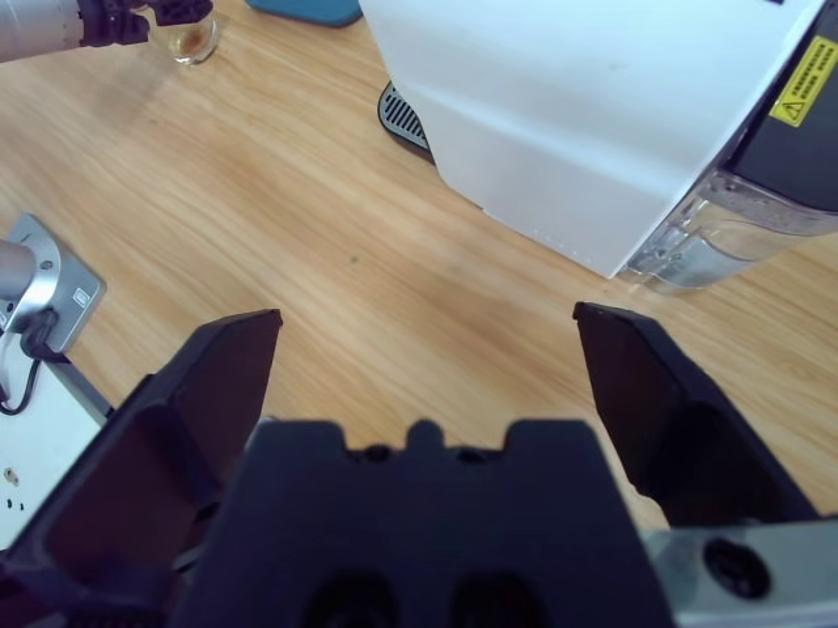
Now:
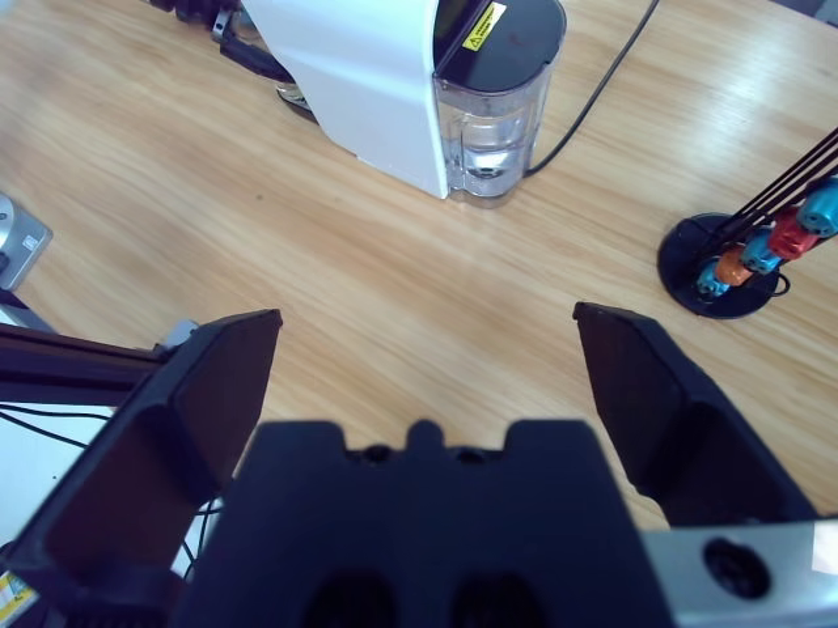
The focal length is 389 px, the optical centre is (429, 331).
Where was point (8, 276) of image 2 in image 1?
[58, 336]
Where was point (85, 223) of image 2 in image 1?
[144, 276]
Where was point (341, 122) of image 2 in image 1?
[477, 175]
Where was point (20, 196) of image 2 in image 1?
[68, 236]
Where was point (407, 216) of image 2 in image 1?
[555, 299]
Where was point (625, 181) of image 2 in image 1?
out of view
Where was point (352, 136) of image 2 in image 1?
[489, 192]
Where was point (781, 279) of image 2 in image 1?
out of view
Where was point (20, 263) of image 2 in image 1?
[71, 321]
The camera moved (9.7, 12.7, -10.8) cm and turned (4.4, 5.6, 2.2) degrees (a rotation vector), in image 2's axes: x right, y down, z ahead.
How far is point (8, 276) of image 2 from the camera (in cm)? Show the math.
In image 1: (58, 336)
Lens distortion: too large to triangulate
Depth ~ 49.5 cm
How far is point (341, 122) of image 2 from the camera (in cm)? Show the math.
In image 1: (477, 175)
Lens distortion: small
With the camera's turn undone = (477, 175) rotated by (-4.4, -5.6, -2.2) degrees = (433, 209)
Parallax in x = 433 - 341 = 92 px
Pixels from centre = 433 - 429 = 4 px
Depth = (focal length * move right - pixels from centre * move ahead) / parallax = (389 * 9.7 - 4 * (-10.8)) / 92 = (3773.3 - (-43.2)) / 92 = 3816.5 / 92 = 41.5 cm
